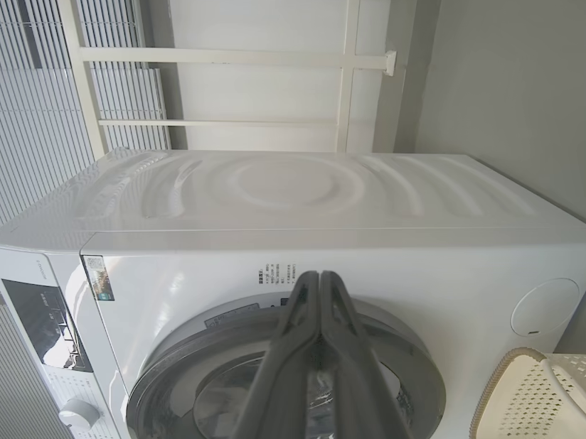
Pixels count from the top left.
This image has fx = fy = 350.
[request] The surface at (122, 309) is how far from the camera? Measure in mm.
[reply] 462 millimeters
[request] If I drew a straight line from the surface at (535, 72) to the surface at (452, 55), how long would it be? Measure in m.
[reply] 0.360 meters
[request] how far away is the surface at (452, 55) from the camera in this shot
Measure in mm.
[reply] 957 millimeters
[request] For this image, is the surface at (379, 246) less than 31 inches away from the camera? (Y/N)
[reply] Y
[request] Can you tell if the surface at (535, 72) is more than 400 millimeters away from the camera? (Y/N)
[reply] Y
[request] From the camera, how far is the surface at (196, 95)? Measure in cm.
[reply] 127.0 centimeters
